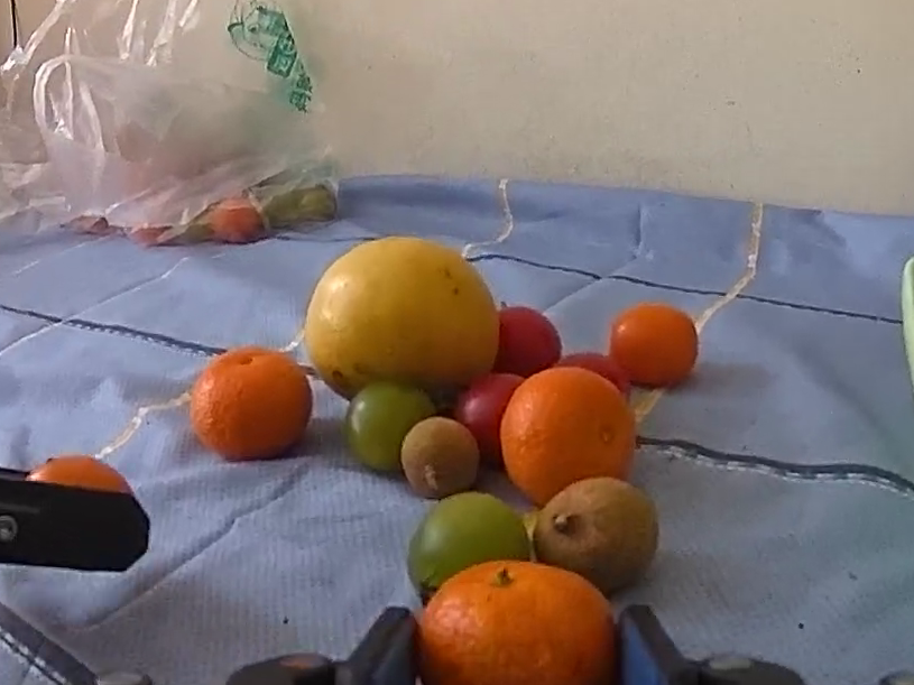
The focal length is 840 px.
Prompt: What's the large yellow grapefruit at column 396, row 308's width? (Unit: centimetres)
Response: 6.3

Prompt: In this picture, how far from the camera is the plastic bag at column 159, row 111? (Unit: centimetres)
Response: 47.8

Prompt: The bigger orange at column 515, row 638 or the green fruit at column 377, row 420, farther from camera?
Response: green fruit

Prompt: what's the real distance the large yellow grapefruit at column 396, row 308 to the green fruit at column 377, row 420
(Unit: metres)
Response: 0.035

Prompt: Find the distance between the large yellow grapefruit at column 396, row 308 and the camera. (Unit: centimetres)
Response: 25.5

